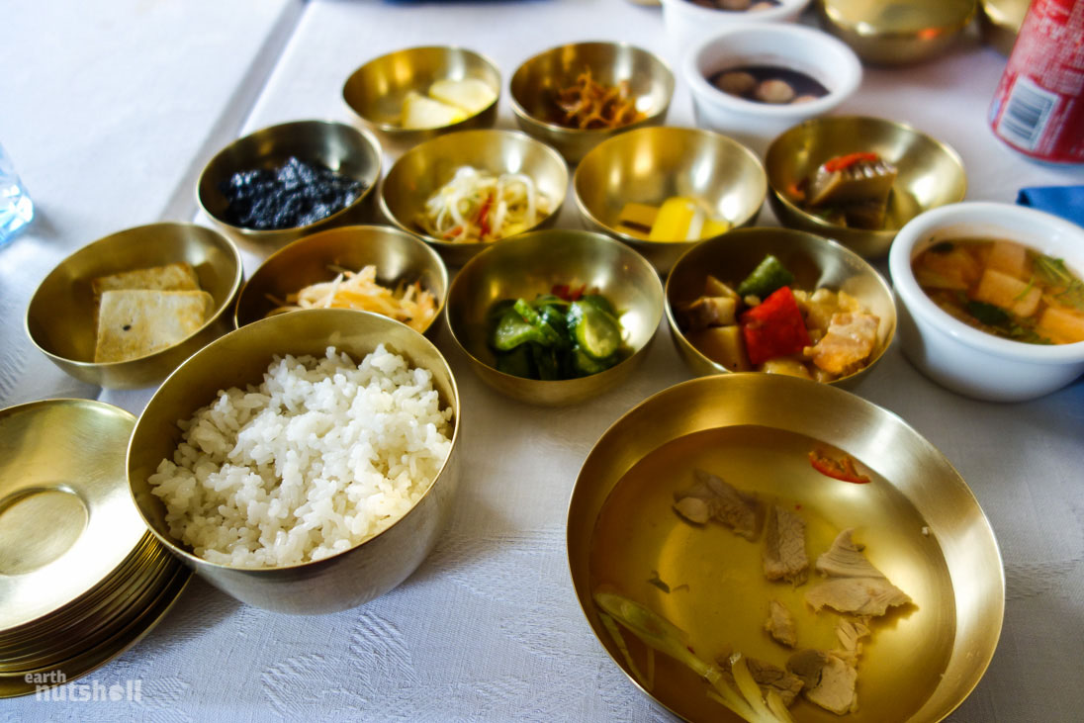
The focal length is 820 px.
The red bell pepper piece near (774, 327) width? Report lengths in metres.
around 0.027 metres
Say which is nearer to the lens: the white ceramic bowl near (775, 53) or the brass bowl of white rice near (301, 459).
the brass bowl of white rice
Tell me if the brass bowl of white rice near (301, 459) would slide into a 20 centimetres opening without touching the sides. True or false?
true
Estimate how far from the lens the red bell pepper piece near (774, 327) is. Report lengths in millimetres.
around 312 millimetres
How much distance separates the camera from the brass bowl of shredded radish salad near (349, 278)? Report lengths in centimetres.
around 35.0 centimetres
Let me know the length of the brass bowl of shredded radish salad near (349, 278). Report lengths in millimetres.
around 87 millimetres
